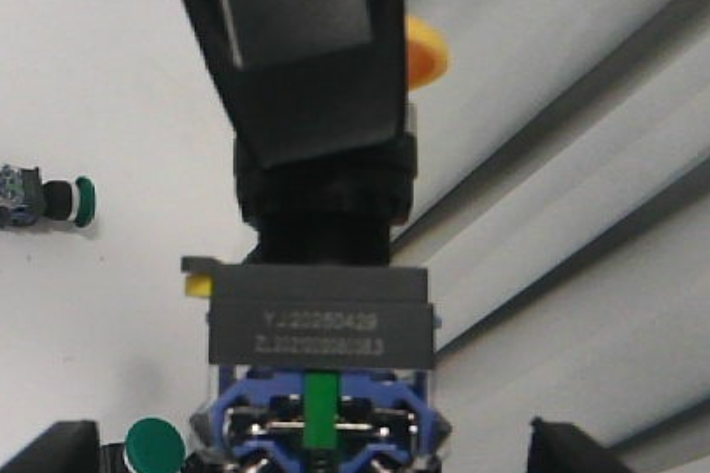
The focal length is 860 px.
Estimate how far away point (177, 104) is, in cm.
80.4
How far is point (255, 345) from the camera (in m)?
0.130
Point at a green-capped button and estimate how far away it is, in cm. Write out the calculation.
Pixel: (153, 445)
Edge pixels: (125, 448), (184, 448)
Size in pixels = 184 - 125 = 59 px
Physical size ≈ 3.7 cm
Depth = focal length * physical size / size in pixels = 860 * 3.7 / 59 = 53.9 cm
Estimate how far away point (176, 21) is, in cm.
86.1
